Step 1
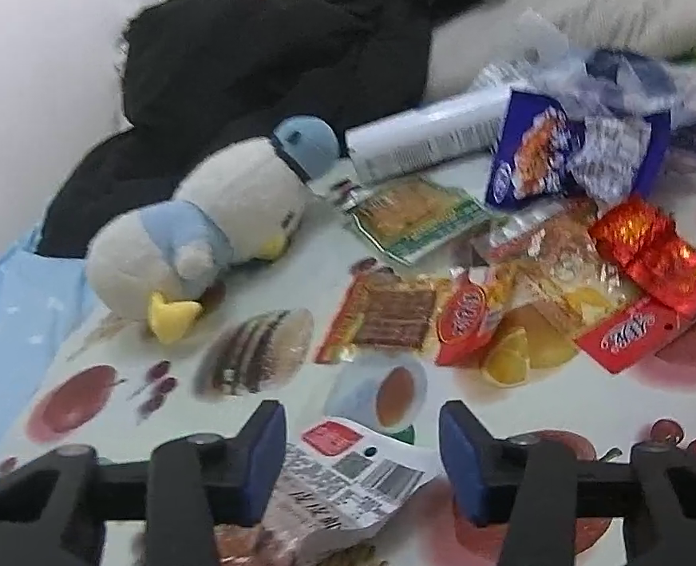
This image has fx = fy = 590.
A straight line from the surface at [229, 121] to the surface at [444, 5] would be 315 mm long.
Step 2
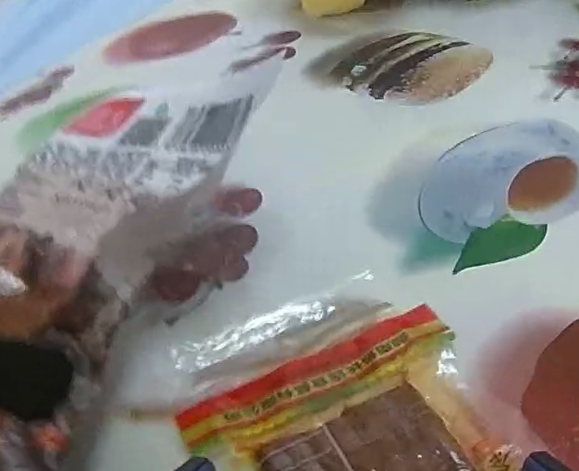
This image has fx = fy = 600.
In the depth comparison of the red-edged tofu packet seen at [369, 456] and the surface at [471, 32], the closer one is the red-edged tofu packet seen at [369, 456].
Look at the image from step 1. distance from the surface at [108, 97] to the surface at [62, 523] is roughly 1991 mm
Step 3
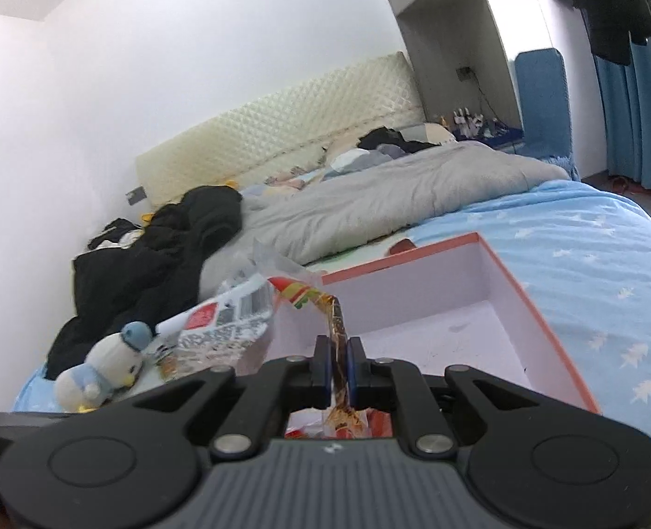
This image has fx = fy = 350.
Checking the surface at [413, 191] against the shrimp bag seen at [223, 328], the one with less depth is the shrimp bag seen at [223, 328].
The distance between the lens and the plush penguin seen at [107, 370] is 556 mm.
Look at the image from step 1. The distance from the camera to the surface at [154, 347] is 516 mm.
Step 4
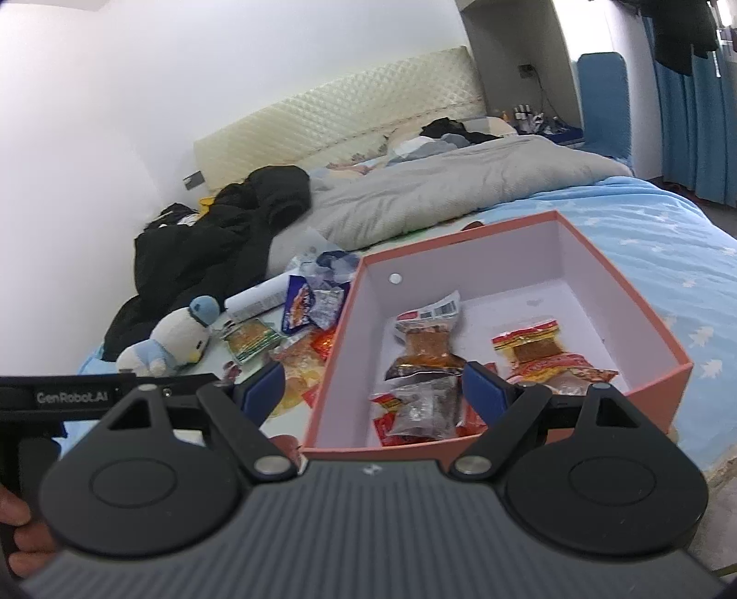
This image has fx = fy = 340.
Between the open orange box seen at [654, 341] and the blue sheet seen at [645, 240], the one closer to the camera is the open orange box.
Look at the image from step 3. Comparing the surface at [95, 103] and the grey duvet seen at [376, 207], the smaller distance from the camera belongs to the grey duvet seen at [376, 207].
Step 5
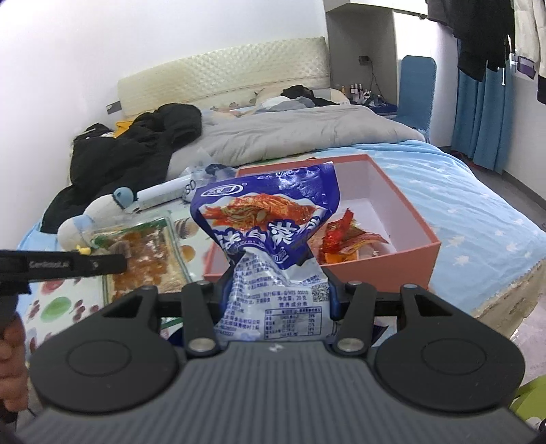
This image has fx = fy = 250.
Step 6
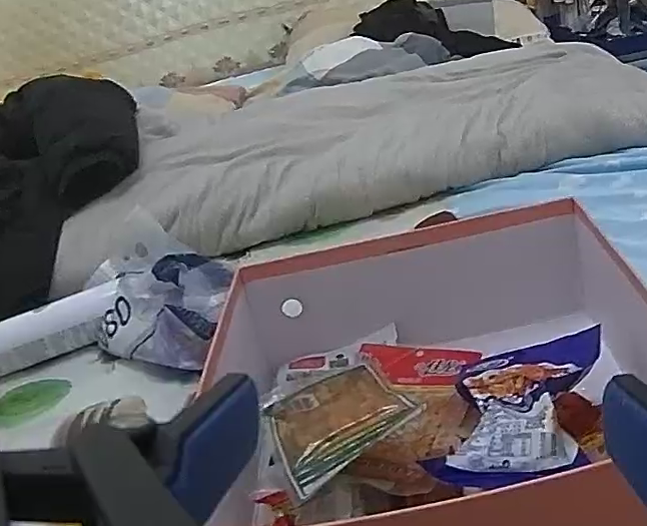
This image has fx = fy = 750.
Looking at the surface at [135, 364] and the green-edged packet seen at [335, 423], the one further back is the surface at [135, 364].
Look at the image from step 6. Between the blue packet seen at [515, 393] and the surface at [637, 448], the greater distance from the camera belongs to the blue packet seen at [515, 393].
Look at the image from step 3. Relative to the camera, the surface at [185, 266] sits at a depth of 847 mm.
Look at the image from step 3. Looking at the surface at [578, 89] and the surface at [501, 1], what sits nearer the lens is the surface at [501, 1].
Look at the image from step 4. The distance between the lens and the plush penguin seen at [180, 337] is 575 mm.
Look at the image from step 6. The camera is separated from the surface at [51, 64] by 2018 mm.
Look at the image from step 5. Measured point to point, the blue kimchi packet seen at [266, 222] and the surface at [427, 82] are 1765 mm apart.
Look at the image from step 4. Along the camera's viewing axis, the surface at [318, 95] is 1740 mm out.
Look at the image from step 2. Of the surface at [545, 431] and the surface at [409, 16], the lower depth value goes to the surface at [545, 431].
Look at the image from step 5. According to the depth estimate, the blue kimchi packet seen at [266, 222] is 132 mm from the camera.
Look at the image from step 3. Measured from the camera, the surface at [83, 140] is 1874 mm away.
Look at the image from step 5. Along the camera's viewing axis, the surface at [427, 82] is 1308 mm out.
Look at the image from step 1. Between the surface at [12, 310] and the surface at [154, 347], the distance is 340 mm.
